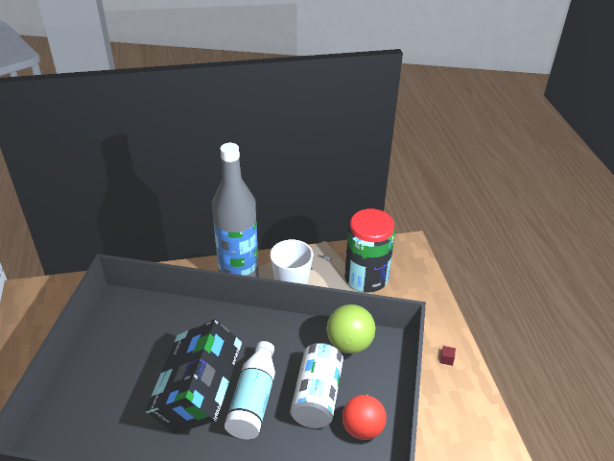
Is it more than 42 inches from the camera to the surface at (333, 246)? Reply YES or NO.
YES
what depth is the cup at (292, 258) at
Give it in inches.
It's 48.9 inches away.
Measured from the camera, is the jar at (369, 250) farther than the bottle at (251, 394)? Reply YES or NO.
YES
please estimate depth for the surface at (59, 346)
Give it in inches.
Estimated at 43.8 inches.
